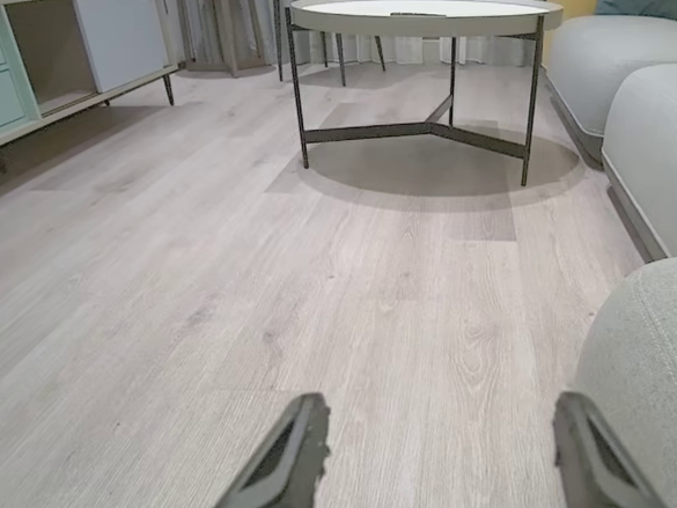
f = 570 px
[INFO] the spot at column 454, row 361/the spot at column 597, row 27 farther from lens: The spot at column 597, row 27.
[INFO] the spot at column 38, row 376/the spot at column 417, row 240 farther from lens: The spot at column 417, row 240.
[INFO] the spot at column 612, row 307/the spot at column 242, row 347 farther from lens: The spot at column 242, row 347.
